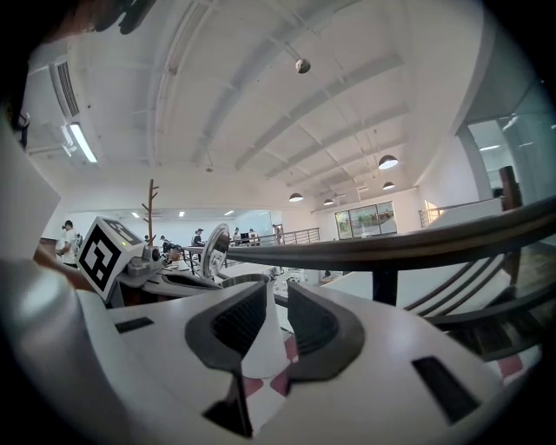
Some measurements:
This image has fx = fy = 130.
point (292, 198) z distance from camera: 459.5cm.
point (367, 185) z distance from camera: 507.2cm.
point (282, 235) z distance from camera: 525.5cm.
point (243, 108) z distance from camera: 230.3cm.
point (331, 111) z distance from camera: 257.2cm.
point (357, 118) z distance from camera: 270.0cm.
